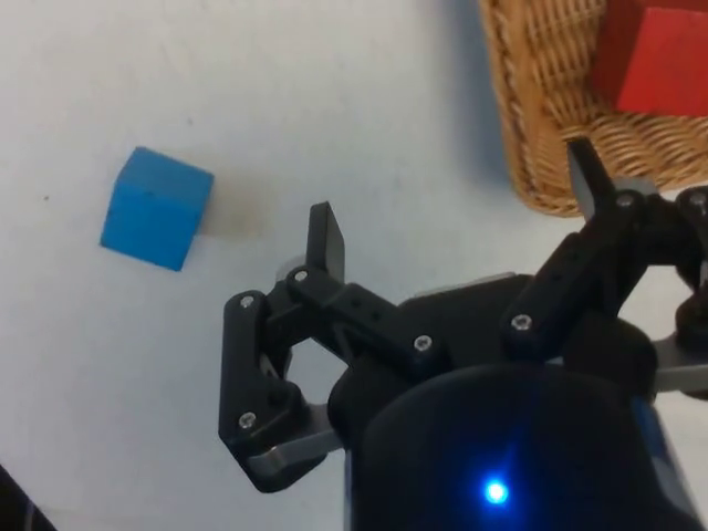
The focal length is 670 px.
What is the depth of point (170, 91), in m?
0.40
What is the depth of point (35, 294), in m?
0.49
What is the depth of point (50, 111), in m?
0.41
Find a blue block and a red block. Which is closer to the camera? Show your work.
Blue block: at (155, 208), depth: about 39.0 cm
Red block: at (662, 66), depth: about 32.4 cm
Comparison: 32.4 < 39.0
Answer: red block
